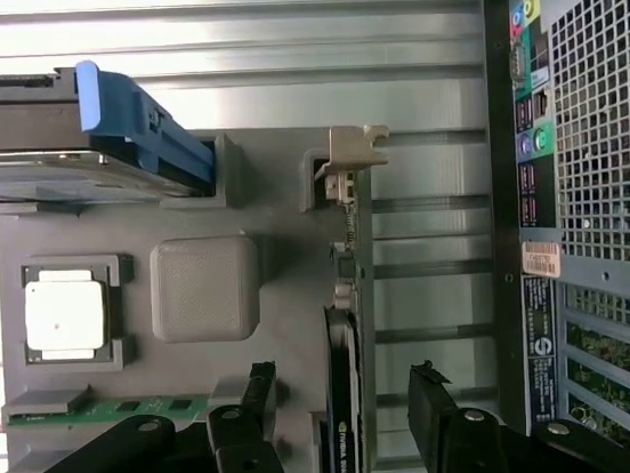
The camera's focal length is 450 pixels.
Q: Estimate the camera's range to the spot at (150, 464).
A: About 9.0 cm.
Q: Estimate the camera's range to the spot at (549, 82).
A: About 21.6 cm.
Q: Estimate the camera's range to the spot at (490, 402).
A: About 27.3 cm.
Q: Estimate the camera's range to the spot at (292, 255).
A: About 26.7 cm.
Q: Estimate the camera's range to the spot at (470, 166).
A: About 27.1 cm.
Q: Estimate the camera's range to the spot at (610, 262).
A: About 17.9 cm.
